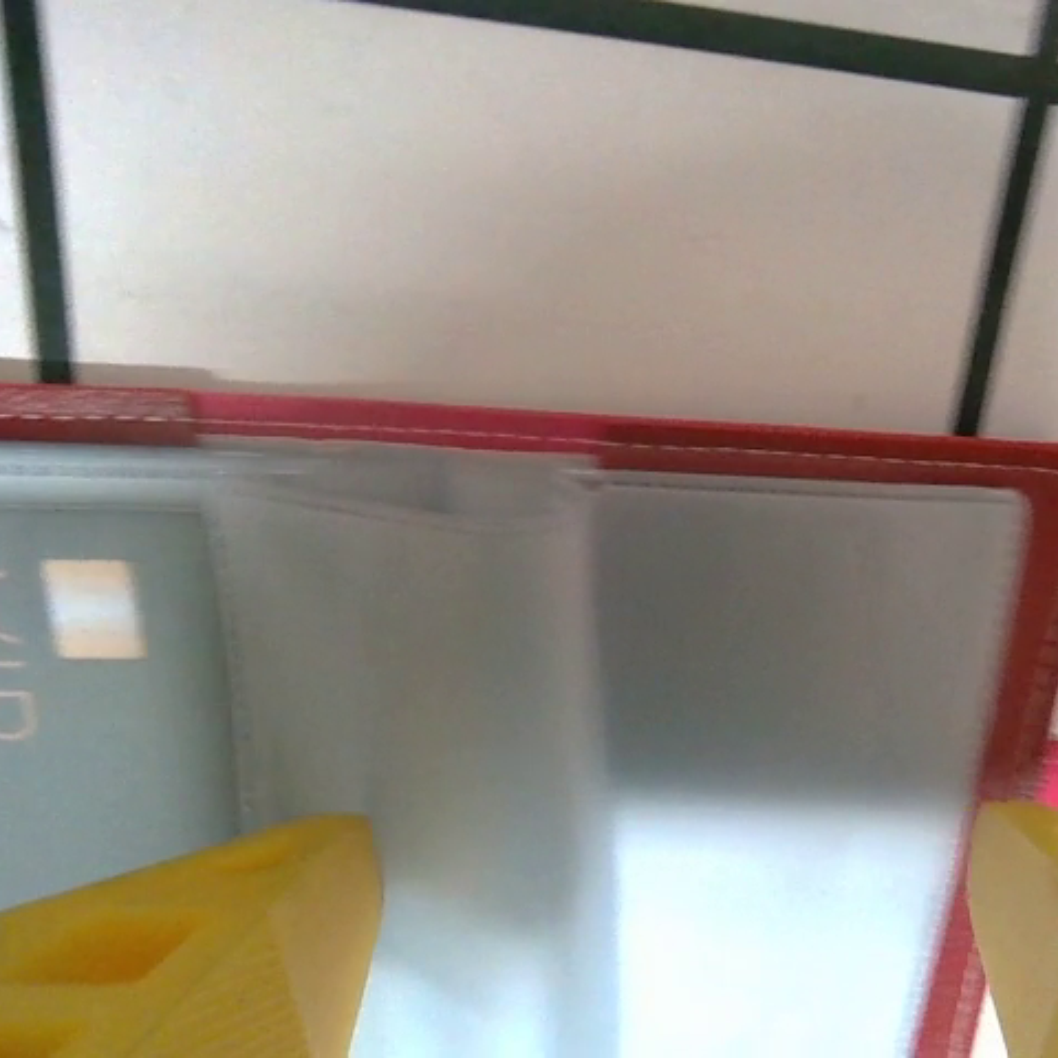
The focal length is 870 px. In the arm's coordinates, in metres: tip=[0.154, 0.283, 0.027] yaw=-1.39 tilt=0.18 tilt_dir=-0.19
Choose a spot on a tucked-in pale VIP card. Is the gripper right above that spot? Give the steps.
Tucked-in pale VIP card: pixel (73, 662)
Spot straight below the gripper: (664, 789)
Error right in the picture ≈ -0.065 m
Error up in the picture ≈ 0.021 m
Picture right, in the arm's axes = (cos(yaw), sin(yaw)) = (cos(-1.39), sin(-1.39)) = (0.180, -0.984)
Picture up, in the arm's axes = (-sin(yaw), cos(yaw)) = (0.984, 0.180)
Move = error right * picture right + error up * picture up = -0.065 * (0.180, -0.984) + 0.021 * (0.984, 0.180) = (0.009, 0.068) m
Target = tip + move = (0.154, 0.283) + (0.009, 0.068) = (0.163, 0.351) m
Distance to move = sqrt(0.009^2 + 0.068^2) = 0.069 m
Lined up (within 0.02 m)? 0.069 >= 0.02, so no
